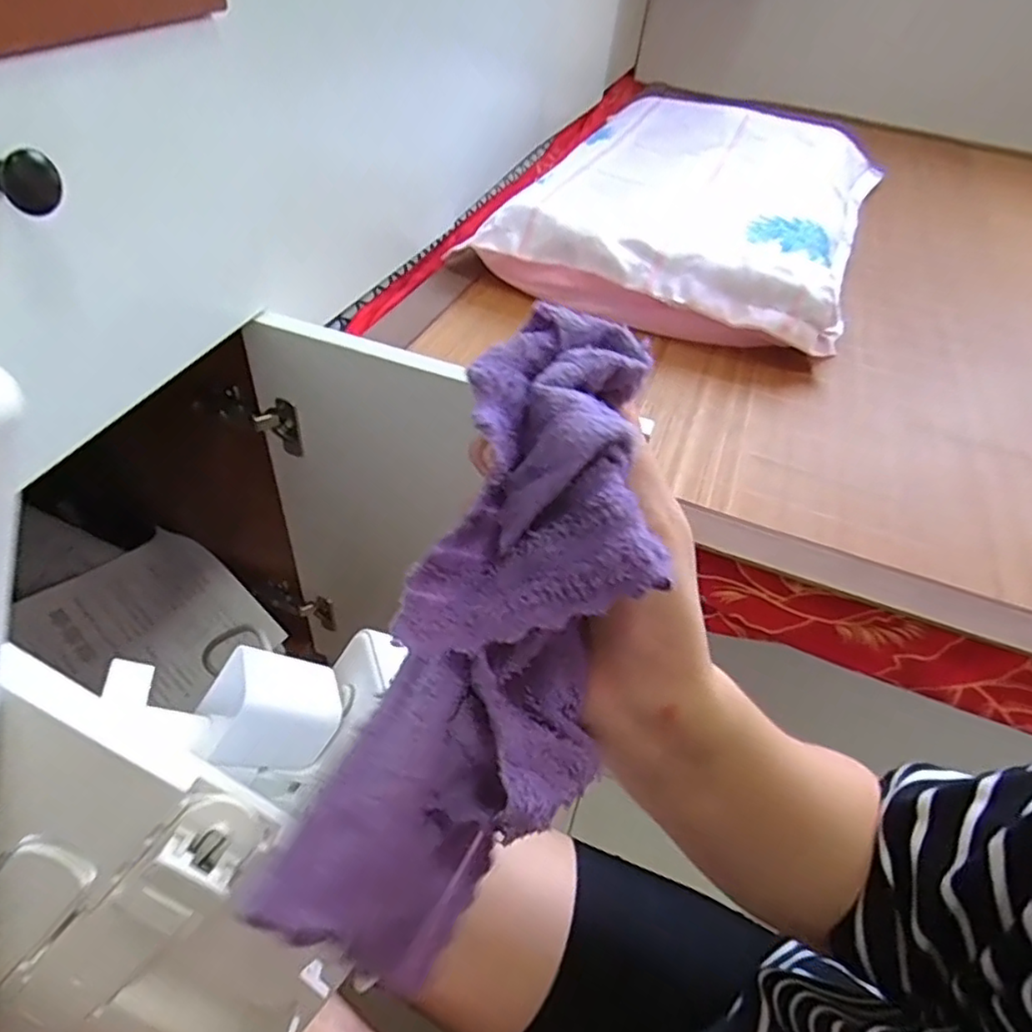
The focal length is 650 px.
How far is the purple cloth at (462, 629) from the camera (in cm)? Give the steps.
Endpoints: (634, 334), (356, 968)
Real size: about 21.2 cm
Apparent size = sqrt((634 - 356)^2 + (968 - 334)^2) = 692 px
Distance = focal length * real size / apparent size = 650 * 21.2 / 692 = 19.9 cm
